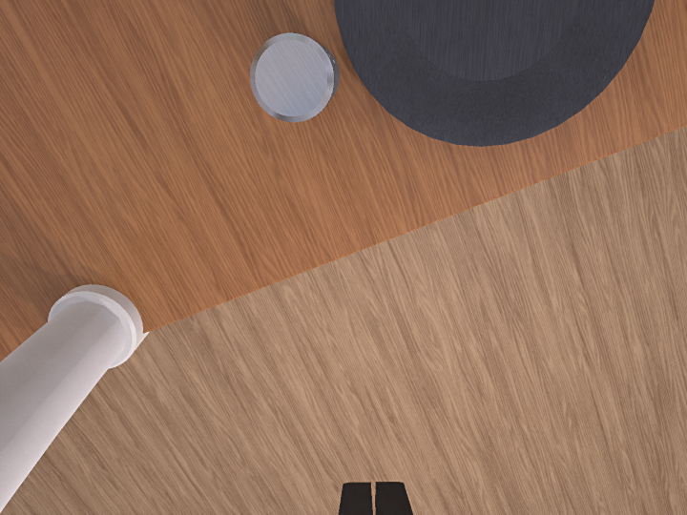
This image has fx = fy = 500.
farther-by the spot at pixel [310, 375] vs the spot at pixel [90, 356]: 94.8 centimeters
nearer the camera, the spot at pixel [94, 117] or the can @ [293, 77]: The can @ [293, 77]
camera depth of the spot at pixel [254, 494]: 154.6 centimeters
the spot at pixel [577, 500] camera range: 152.6 centimeters
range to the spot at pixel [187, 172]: 47.0 centimeters
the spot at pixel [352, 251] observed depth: 49.4 centimeters
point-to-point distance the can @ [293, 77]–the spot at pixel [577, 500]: 165.4 centimeters
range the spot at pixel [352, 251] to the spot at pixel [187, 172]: 17.3 centimeters
